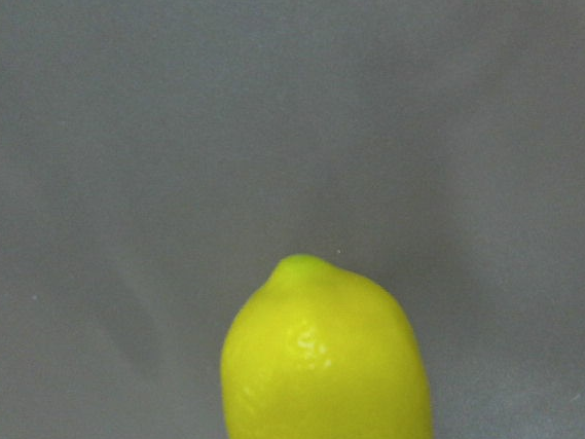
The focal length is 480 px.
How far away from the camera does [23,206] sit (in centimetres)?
16.9

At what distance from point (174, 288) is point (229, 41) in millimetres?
87

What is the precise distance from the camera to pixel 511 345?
0.169m

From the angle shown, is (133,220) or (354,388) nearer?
(354,388)

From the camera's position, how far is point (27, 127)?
0.539 feet

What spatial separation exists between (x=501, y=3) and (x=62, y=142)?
0.499ft

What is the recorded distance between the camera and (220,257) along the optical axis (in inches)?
6.65

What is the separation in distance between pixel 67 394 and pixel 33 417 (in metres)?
0.017

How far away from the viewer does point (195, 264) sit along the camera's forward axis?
17.0cm

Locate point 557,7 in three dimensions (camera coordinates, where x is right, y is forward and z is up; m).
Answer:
(0.085, 0.151, 0.068)

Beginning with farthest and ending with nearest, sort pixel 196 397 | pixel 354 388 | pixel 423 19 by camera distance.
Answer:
pixel 196 397 → pixel 423 19 → pixel 354 388

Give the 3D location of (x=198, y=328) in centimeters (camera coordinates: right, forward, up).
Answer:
(-3.4, 17.3, -4.0)

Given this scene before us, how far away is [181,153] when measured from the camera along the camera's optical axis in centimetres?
16.4

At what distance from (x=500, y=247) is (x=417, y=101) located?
0.058m

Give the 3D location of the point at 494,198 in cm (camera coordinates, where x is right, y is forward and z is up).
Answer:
(6.9, 16.1, 0.7)

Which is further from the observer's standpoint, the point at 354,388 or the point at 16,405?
the point at 16,405

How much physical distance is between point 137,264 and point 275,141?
0.217 feet

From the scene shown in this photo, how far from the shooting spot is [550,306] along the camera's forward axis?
0.166 meters

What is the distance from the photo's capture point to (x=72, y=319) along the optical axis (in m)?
0.175

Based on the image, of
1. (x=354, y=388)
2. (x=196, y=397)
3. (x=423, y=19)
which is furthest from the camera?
(x=196, y=397)

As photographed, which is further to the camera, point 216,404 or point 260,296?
point 216,404

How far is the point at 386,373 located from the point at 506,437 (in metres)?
0.094

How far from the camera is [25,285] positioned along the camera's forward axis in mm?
173
